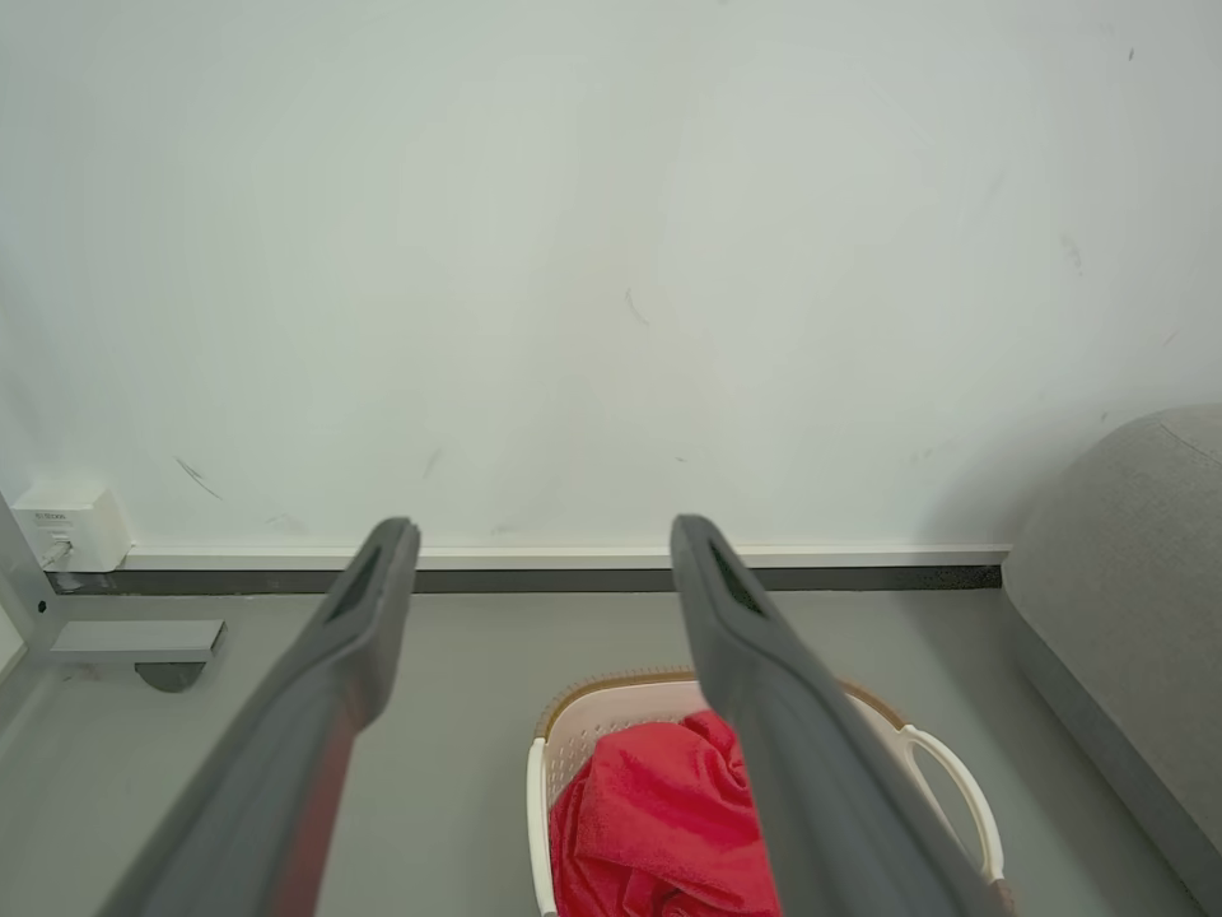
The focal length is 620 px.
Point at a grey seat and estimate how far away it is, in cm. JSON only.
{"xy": [1175, 562], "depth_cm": 47.9}
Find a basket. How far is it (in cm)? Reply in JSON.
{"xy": [615, 702], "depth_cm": 51.4}
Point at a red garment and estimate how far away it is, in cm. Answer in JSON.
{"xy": [656, 829], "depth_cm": 41.8}
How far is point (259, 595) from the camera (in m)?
0.782
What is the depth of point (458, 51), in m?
0.488
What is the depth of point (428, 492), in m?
0.717
